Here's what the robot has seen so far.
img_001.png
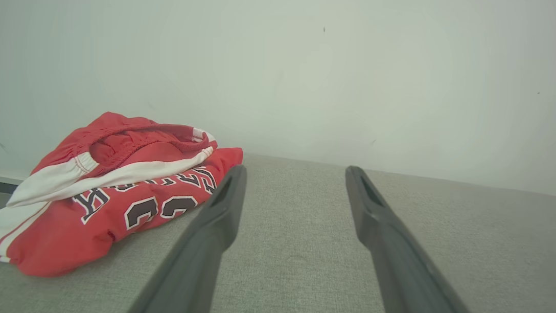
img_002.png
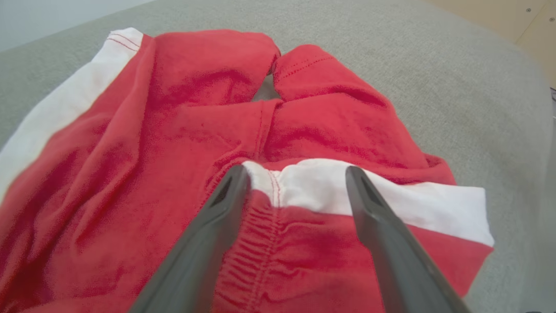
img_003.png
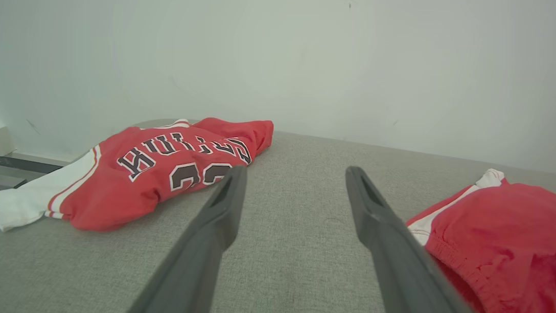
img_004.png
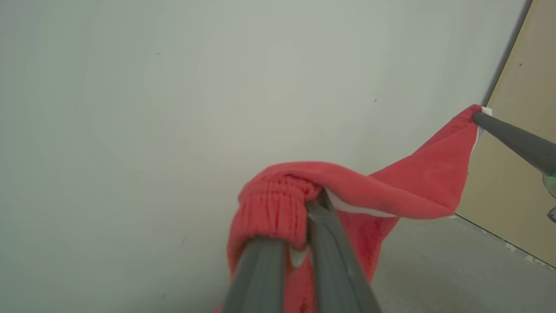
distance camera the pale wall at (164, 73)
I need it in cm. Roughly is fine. about 24 cm
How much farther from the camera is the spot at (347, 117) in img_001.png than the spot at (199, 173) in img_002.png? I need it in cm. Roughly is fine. 49 cm
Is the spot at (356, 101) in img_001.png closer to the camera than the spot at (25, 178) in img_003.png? yes
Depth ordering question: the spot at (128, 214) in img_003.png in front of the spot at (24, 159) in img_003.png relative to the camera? yes
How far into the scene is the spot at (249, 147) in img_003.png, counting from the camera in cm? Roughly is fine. about 35 cm
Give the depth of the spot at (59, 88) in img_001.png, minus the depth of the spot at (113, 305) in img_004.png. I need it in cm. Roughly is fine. 32 cm
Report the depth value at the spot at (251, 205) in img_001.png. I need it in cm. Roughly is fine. about 33 cm
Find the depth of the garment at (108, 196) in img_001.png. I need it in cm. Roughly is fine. about 24 cm
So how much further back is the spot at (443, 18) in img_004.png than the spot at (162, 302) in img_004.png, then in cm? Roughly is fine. about 18 cm
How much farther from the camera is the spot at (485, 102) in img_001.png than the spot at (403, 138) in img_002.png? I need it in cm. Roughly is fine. 44 cm
